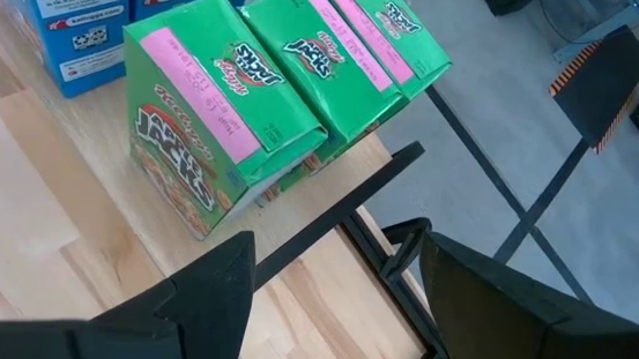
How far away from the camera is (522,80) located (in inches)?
89.35

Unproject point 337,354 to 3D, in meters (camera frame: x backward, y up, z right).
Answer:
(-0.405, -0.191, 0.020)

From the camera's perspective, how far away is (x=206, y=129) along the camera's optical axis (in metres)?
0.131

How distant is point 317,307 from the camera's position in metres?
0.410

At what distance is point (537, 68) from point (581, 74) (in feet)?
1.516

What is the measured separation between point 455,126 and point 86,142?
187.7 cm

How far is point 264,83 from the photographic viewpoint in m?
0.139

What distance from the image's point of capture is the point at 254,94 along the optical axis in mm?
136

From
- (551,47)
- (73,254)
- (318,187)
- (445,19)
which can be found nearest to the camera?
(318,187)

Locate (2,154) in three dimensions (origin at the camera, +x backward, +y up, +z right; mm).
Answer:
(-323, 23, -285)

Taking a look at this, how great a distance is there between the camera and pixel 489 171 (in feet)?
6.225

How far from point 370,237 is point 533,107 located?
7.169ft

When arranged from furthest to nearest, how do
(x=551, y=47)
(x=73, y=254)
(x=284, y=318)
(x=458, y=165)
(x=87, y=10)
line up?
1. (x=551, y=47)
2. (x=458, y=165)
3. (x=284, y=318)
4. (x=73, y=254)
5. (x=87, y=10)

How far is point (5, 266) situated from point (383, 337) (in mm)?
377

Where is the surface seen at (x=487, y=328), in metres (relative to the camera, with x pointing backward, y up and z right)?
(-0.074, -0.029, 0.033)

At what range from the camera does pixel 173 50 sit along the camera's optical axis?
0.130 metres

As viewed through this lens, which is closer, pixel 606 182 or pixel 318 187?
pixel 318 187

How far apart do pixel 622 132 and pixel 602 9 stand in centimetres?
80.5

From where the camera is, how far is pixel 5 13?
0.224m

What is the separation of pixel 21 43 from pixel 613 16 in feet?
9.474

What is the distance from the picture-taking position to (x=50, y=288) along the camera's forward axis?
0.310m

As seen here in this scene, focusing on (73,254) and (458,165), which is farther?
(458,165)

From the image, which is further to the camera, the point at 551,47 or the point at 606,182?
the point at 551,47
